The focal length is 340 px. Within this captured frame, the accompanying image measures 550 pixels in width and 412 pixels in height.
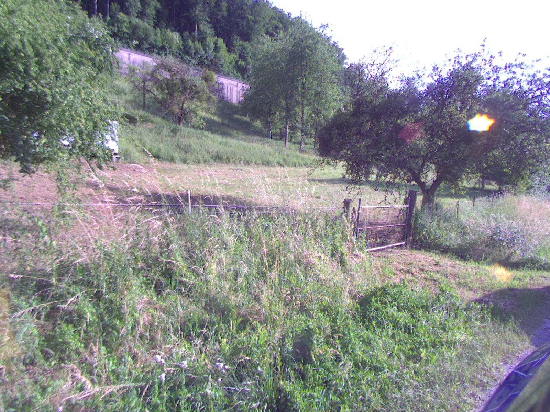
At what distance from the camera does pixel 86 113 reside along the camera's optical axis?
551cm

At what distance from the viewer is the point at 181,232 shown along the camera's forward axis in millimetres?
4703

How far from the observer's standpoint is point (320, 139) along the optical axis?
15593mm

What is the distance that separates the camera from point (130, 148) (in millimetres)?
23151

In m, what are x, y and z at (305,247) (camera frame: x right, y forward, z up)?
(0.50, 5.87, -0.67)

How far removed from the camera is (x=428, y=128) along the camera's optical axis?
48.5 feet

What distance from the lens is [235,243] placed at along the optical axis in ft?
17.1

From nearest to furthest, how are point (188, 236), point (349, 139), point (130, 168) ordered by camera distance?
point (188, 236) < point (349, 139) < point (130, 168)

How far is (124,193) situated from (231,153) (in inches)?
753

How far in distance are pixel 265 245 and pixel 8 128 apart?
495 cm

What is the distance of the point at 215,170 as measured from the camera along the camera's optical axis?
2503 cm

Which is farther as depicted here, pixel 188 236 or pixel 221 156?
pixel 221 156

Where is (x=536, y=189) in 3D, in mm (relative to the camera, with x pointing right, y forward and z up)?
(19005, 26469, 1172)

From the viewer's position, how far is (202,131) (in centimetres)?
3325

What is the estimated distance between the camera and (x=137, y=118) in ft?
21.4

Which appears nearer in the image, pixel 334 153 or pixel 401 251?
pixel 401 251

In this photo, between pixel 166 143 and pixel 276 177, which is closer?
pixel 276 177

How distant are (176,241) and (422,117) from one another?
12.5 m

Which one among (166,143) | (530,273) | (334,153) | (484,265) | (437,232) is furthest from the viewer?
(166,143)

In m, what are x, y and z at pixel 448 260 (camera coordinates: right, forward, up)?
(4.14, 8.53, -1.26)

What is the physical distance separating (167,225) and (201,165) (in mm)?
23367

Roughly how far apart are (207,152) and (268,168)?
578cm

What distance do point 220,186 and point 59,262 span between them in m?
13.8
